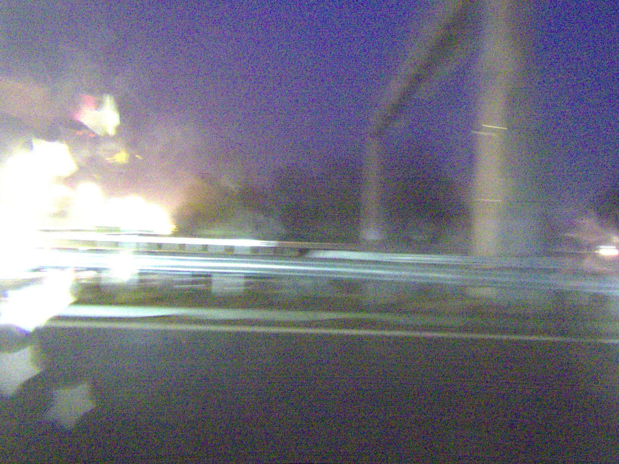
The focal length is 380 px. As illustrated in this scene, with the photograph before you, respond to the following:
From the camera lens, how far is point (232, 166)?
34243 millimetres

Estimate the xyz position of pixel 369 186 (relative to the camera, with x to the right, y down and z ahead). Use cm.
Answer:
(332, -244, 2127)

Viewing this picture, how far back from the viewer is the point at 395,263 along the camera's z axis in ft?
21.5

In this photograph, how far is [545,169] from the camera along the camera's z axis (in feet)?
22.0

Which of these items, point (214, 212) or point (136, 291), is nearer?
point (136, 291)

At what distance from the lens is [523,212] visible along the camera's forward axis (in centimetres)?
689

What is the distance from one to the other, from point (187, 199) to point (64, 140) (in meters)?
26.4

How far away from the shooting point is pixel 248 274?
6.67 metres

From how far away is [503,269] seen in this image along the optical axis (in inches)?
253

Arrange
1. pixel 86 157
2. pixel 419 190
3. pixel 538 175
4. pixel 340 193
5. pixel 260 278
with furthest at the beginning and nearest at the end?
pixel 340 193
pixel 419 190
pixel 86 157
pixel 538 175
pixel 260 278

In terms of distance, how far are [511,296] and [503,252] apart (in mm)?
792

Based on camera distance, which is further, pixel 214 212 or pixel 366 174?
pixel 214 212

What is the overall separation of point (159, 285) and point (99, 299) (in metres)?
0.94

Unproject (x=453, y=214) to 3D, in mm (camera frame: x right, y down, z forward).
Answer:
(12444, -1450, 33049)

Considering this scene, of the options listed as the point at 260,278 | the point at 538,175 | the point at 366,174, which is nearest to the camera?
the point at 260,278

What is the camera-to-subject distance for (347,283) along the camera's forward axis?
21.1 ft

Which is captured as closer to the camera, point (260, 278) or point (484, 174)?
point (260, 278)

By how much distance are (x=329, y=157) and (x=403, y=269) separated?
3154 centimetres

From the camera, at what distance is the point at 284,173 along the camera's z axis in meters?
58.0

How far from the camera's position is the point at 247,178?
113 ft

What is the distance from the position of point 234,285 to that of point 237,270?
0.97m

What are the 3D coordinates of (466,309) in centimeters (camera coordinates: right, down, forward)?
(253, 121, 618)

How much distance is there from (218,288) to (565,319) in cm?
604
